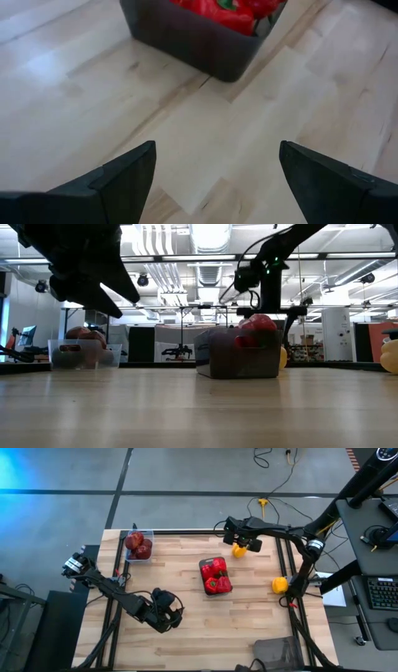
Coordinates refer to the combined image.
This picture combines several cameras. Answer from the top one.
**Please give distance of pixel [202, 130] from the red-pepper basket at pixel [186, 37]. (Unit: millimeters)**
I'd say 110 millimeters.

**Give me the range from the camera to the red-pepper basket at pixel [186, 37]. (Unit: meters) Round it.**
About 0.24 meters from the camera.

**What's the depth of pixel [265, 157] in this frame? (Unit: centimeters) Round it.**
It's about 23 centimeters away.

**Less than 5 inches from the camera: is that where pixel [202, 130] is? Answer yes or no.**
no

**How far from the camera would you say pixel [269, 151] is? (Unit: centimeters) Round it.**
Estimated at 23 centimeters.

